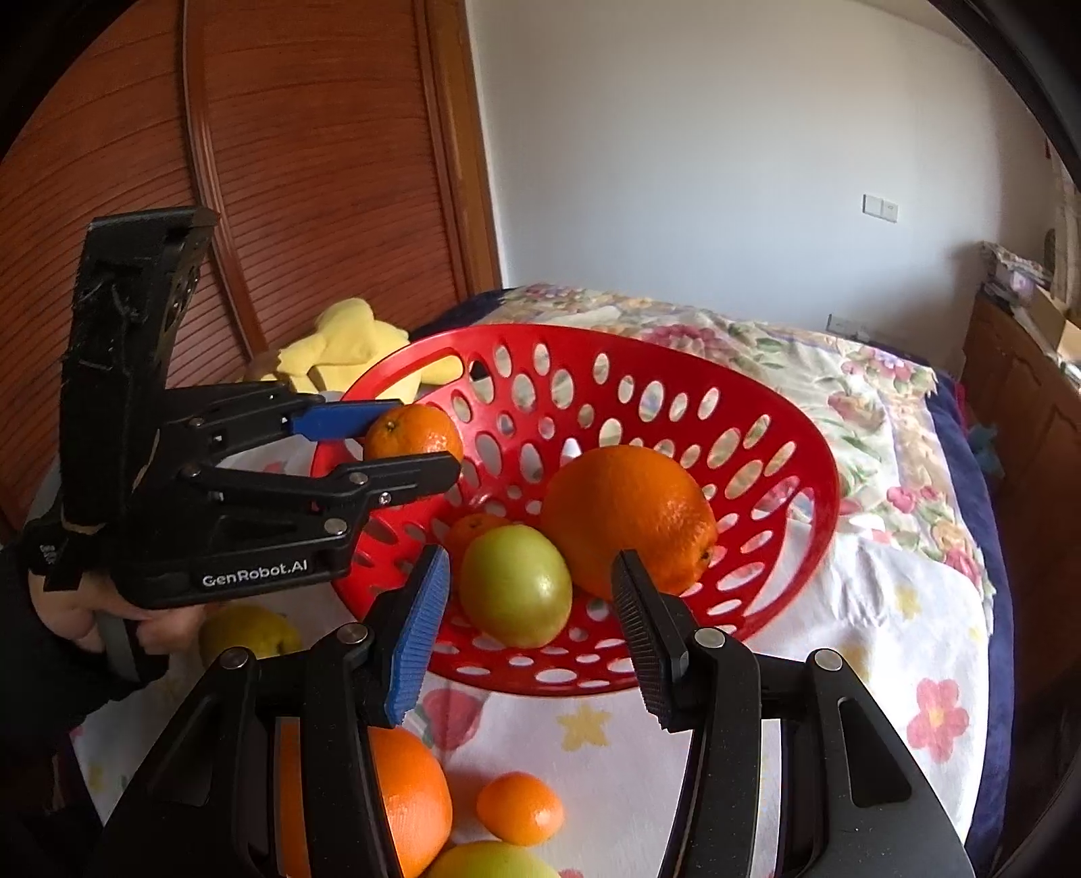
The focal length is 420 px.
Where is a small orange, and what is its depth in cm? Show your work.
Position in the image: (418, 428)
Opposite edges: (368, 431), (458, 432)
Span in the image = √((458 − 368)² + (432 − 431)²) = 90 px
Physical span ≈ 4.0 cm
Depth = focal length × physical span / span in the image = 420 × 4.0 / 90 = 18.7 cm
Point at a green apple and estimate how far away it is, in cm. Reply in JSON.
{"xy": [515, 577], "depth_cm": 16.0}
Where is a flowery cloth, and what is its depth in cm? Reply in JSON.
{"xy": [853, 608], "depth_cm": 17.5}
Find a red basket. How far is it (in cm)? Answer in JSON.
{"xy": [565, 392], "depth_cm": 28.7}
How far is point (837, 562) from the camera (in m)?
0.200
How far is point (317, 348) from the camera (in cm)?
62.4
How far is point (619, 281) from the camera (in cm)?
192.5
